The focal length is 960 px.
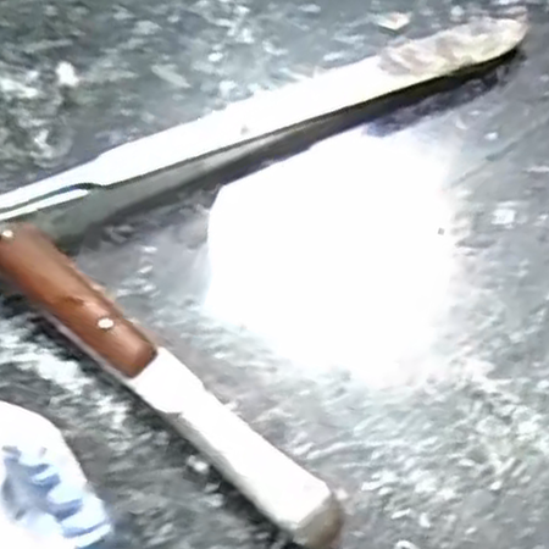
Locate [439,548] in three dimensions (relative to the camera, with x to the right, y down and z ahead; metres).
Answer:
(0.031, 0.051, 0.174)

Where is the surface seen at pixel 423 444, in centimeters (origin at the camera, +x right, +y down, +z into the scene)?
(2.9, 3.3, 18.3)

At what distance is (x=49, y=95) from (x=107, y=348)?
0.068 m

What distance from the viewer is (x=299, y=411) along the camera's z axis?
7.39 inches

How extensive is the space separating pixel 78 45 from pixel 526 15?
0.105 m

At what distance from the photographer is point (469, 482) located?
17.9cm

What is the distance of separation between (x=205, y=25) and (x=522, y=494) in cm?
13.0

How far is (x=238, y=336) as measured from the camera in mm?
196

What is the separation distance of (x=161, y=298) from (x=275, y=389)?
0.102ft

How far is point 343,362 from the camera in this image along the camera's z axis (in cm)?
19.3

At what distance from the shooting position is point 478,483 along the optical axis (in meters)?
0.179

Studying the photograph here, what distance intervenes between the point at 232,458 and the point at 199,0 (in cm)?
11.5

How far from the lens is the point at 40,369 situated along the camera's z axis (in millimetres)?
193

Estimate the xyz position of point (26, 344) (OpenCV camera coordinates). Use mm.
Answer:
(-51, 14, 195)

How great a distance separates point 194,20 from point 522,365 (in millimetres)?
113

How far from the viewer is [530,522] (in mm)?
176

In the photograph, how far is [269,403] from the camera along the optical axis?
0.619ft

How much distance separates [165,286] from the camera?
0.658 feet
